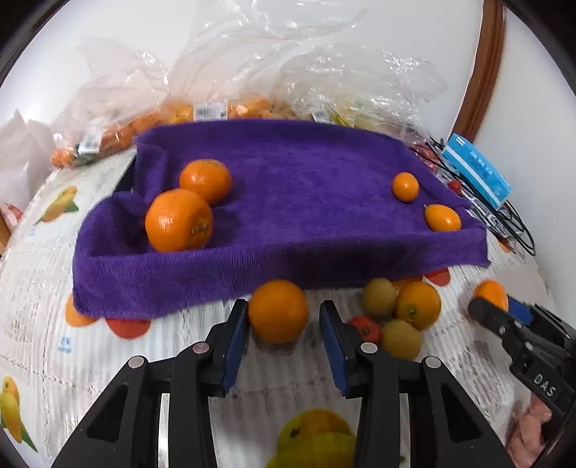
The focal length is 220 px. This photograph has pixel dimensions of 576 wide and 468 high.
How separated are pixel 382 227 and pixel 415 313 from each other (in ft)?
0.30

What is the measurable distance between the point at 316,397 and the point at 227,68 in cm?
33.9

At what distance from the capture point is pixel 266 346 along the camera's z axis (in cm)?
11.4

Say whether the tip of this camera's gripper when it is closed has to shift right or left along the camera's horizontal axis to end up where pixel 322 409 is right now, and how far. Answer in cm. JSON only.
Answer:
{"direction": "right", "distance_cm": 2.0}

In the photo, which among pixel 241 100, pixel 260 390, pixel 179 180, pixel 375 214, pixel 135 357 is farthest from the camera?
pixel 241 100

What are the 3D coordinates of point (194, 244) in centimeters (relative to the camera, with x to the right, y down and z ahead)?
(-5.1, -0.3, 11.9)

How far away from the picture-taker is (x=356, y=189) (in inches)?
8.44

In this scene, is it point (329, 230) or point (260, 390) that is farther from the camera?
point (329, 230)

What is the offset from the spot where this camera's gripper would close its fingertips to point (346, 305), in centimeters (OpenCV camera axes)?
(4.1, 0.1, 0.5)

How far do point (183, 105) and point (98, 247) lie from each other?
0.884 ft

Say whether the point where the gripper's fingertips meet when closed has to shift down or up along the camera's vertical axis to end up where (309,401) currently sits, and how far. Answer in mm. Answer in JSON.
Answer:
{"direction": "down", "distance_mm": 45}

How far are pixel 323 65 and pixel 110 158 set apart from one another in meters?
0.31

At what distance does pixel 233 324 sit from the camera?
0.10m

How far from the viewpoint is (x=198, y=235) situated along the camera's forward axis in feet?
0.40

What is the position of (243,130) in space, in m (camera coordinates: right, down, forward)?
(-0.047, -0.142, 0.233)

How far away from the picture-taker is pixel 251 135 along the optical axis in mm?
238

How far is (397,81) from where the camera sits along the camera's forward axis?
201mm

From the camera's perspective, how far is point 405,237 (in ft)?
0.43

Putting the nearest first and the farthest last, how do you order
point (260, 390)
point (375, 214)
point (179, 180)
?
point (260, 390) → point (179, 180) → point (375, 214)

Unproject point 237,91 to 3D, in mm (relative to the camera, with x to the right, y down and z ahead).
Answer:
(-64, -220, 246)

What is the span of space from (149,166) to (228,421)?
21.0 cm

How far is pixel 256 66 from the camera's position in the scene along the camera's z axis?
214mm

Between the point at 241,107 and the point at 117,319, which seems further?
the point at 241,107

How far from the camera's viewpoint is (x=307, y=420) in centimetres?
8.9

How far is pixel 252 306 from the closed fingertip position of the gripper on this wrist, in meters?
0.03

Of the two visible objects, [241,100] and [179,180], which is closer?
[179,180]

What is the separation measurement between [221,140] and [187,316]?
20.2 cm
